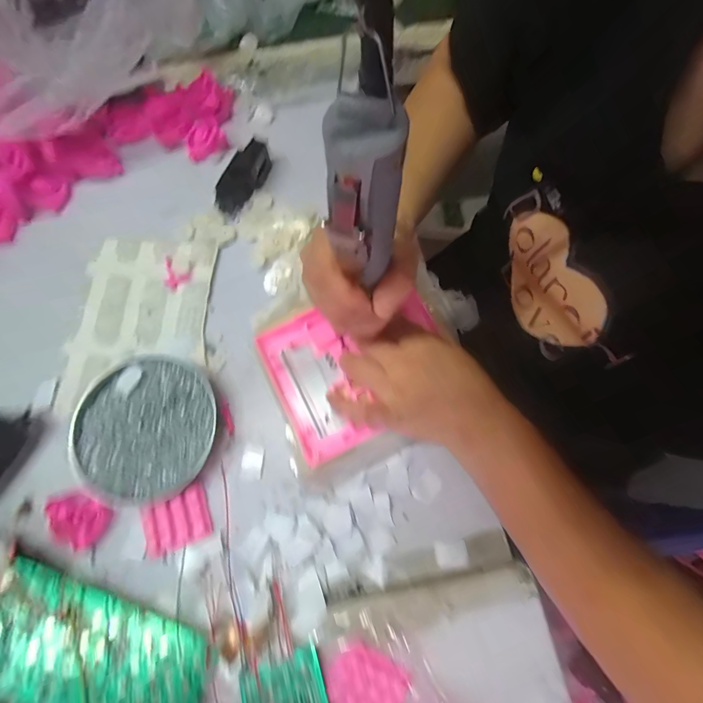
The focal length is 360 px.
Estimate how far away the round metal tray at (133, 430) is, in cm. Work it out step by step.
Endpoints: (141, 356), (140, 506)
Real span ≈ 14.6 cm
Apparent span = √((141 - 140)² + (506 - 356)²) = 150 px
Depth = focal length × real span / apparent span = 360 × 14.6 / 150 = 35.0 cm
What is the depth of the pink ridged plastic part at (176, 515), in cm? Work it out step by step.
Endpoints: (144, 535), (209, 505)
Real span ≈ 6.5 cm
Apparent span = √((209 - 144)² + (535 - 505)²) = 72 px
Depth = focal length × real span / apparent span = 360 × 6.5 / 72 = 32.5 cm
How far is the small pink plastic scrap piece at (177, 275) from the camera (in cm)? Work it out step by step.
Endpoints: (170, 256), (170, 289)
Real span ≈ 3.7 cm
Apparent span = 289 - 256 = 33 px
Depth = focal length × real span / apparent span = 360 × 3.7 / 33 = 40.4 cm
